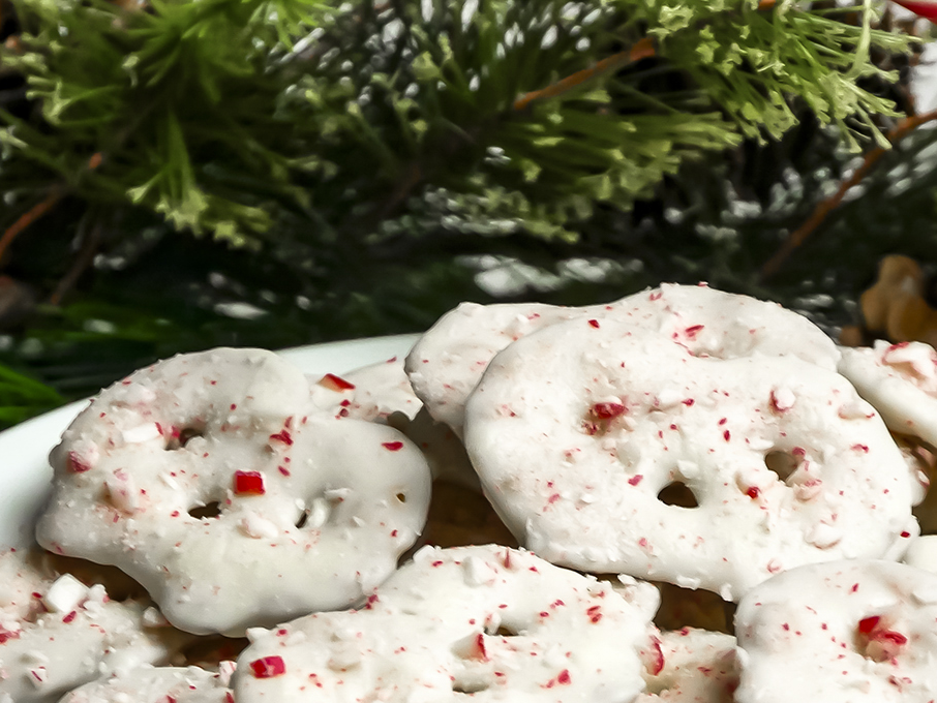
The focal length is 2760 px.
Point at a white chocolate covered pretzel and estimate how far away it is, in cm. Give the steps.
Location: (682, 452)
Edge pixels: (470, 413), (917, 495)
Size in pixels = √((917 − 470)² + (495 − 413)²) = 454 px
Actual size ≈ 7.1 cm
Distance from the camera = focal length × actual size / size in pixels = 2760 × 7.1 / 454 = 43.2 cm
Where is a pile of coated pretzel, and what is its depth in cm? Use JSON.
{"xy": [592, 621], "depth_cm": 40.9}
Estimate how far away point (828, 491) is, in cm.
43.2
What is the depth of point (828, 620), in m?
0.409
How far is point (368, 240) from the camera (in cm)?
59.2
